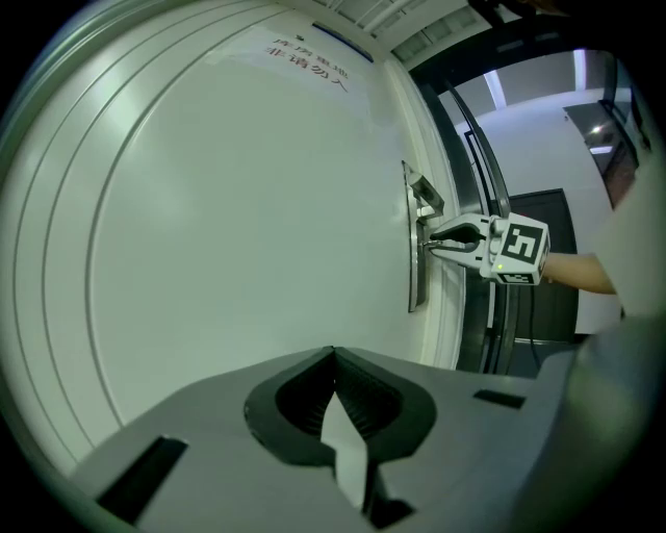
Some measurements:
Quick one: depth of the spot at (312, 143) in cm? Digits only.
17.7
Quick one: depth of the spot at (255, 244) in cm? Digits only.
13.7
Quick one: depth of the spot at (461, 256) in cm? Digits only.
23.4
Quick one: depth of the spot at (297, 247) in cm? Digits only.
16.2
